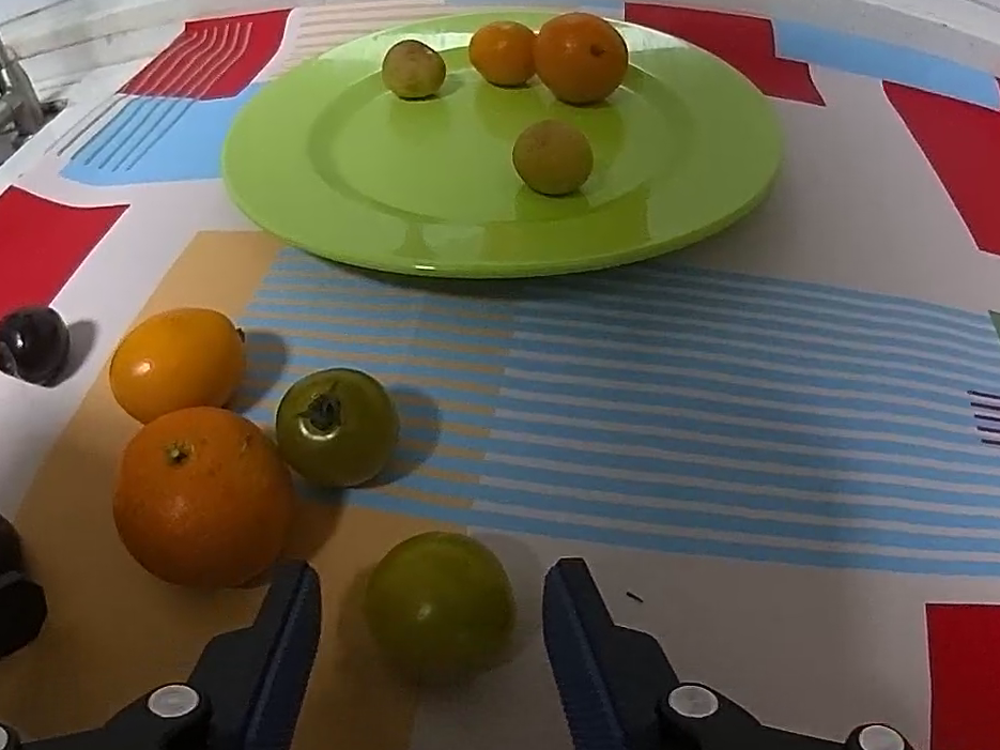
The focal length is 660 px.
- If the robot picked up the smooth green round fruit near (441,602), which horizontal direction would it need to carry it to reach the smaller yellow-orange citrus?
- left
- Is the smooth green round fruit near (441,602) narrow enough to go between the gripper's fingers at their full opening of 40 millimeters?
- yes
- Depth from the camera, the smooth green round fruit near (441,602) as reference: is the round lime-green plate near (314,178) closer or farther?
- farther
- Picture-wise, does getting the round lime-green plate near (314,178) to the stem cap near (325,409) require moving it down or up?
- down
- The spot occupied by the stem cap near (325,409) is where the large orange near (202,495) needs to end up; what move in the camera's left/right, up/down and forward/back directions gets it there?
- right 23 millimeters, up 17 millimeters and forward 15 millimeters
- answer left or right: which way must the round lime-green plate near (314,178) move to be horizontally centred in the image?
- right
